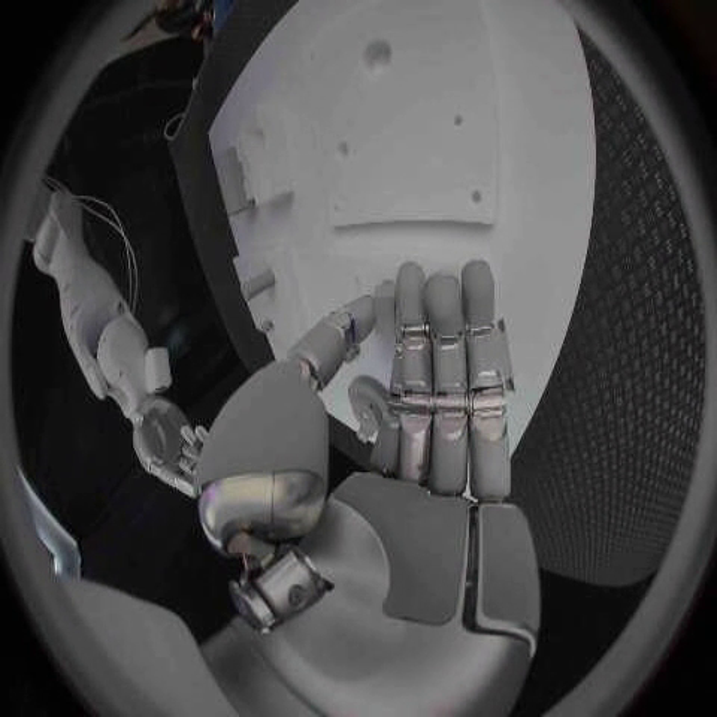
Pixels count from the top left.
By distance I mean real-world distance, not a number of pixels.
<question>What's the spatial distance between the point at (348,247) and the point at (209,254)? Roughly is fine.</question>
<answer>16 inches</answer>
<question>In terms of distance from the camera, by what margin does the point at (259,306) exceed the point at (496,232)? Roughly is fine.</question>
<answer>7 inches</answer>
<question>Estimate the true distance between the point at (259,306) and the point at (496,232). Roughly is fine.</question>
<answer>11 inches</answer>
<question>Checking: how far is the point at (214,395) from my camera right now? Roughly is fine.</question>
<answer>44 inches</answer>
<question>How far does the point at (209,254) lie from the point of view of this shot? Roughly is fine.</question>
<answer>14 inches</answer>
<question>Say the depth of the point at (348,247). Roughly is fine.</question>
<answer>6 inches</answer>
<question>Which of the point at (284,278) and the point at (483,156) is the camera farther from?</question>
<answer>The point at (284,278)</answer>
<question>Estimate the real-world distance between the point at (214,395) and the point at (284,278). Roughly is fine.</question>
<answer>52 inches</answer>
